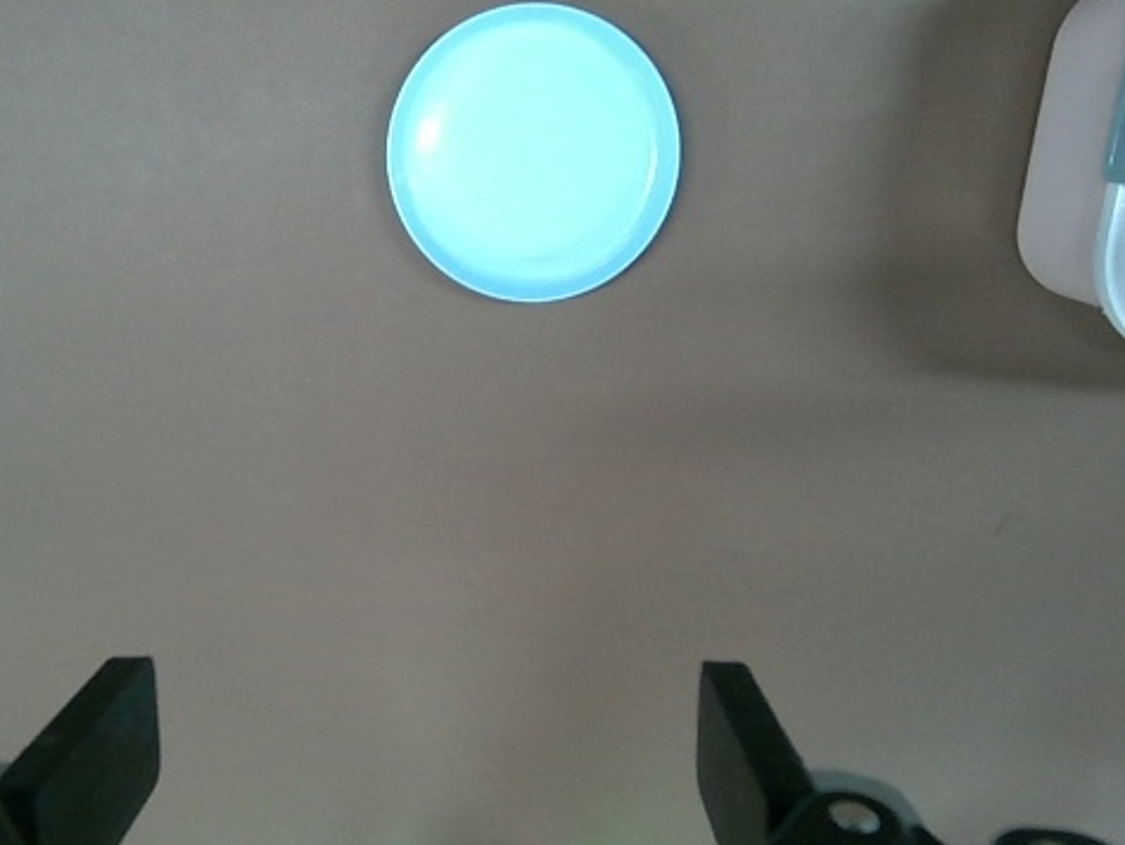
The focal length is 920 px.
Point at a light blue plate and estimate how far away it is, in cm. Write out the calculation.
Position in the image: (532, 136)
Edge pixels: (534, 3), (534, 300)
Size in pixels = 300 − 3 = 297 px
Physical size ≈ 18.5 cm
Distance from the camera = focal length × physical size ÷ size in pixels = 920 × 18.5 ÷ 297 = 57.3 cm
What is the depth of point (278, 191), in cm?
61.3
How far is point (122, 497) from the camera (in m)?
0.661
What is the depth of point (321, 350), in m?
0.634
